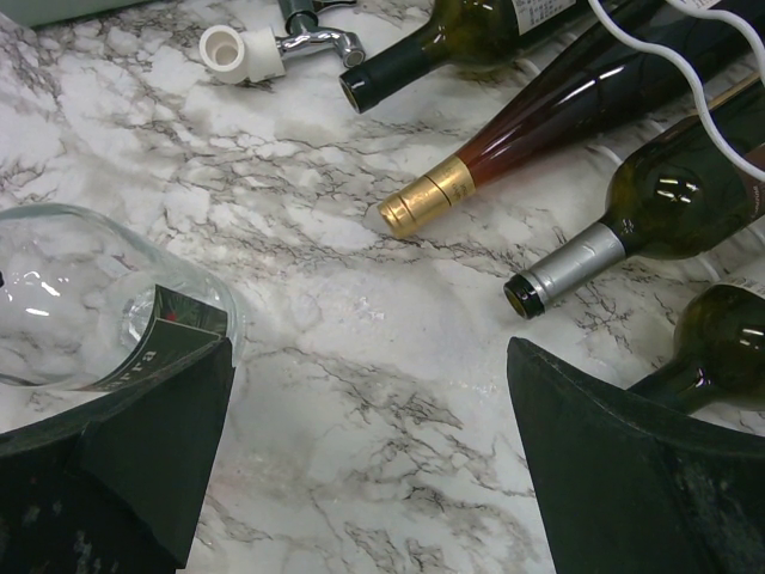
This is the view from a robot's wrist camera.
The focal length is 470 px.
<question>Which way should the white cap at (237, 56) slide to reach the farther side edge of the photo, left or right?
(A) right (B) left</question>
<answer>(A)</answer>
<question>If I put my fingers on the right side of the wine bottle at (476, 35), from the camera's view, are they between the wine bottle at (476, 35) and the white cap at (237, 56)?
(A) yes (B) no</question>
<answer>(B)</answer>
